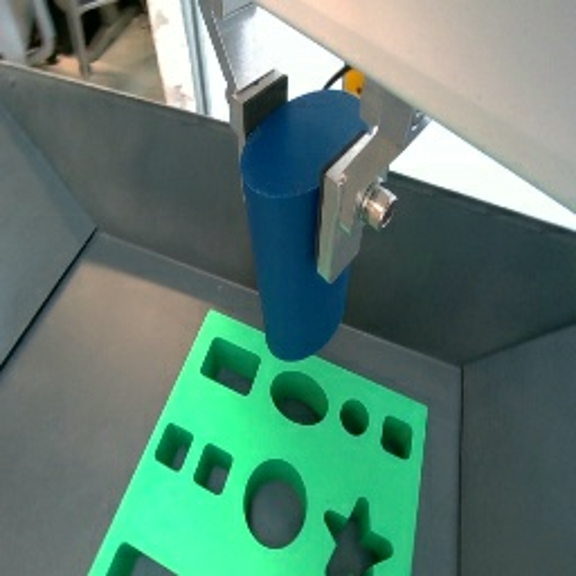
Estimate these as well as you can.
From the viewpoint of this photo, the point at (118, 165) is 42.1 centimeters away.
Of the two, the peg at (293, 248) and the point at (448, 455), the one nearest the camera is the peg at (293, 248).
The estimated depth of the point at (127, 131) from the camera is 39.4 centimeters.
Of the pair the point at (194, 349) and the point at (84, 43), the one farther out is the point at (84, 43).
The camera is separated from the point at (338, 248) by 13.1 centimeters.
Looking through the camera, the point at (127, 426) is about 36.6 centimeters away.
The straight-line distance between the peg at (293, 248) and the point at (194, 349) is 24.1 centimeters.
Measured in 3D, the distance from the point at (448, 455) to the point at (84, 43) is 256.2 centimeters.
